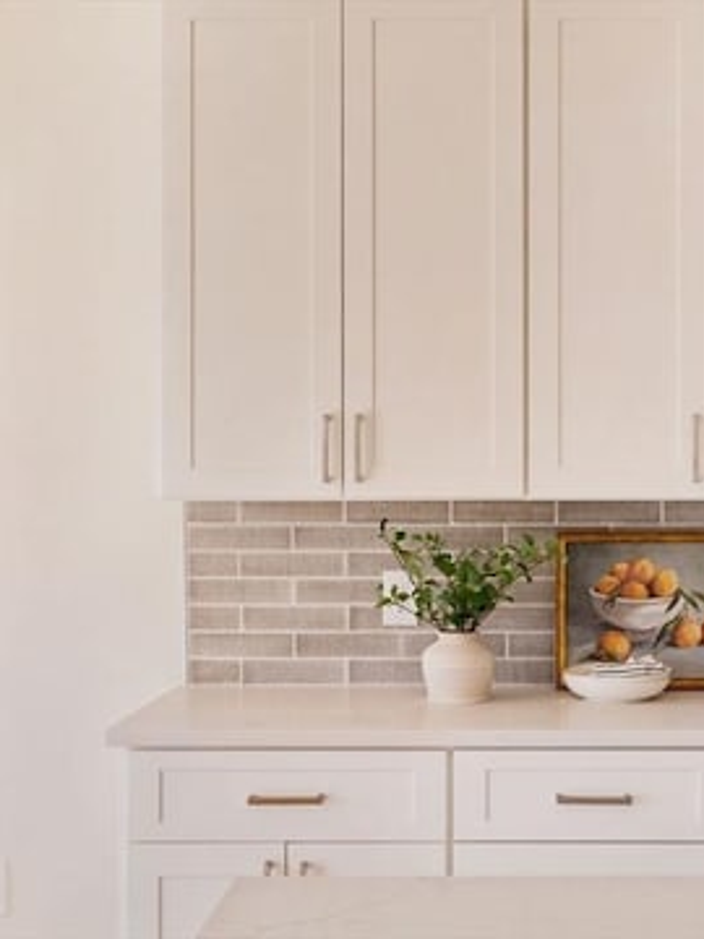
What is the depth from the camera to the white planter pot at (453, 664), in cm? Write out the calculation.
Opposite edges: (456, 631), (456, 706)
True span across the line of sight ~ 15.0 cm
Apparent span = 706 - 631 = 75 px
Focal length ~ 1300 px
Depth = focal length * true span / apparent span = 1300 * 15.0 / 75 = 260.0 cm
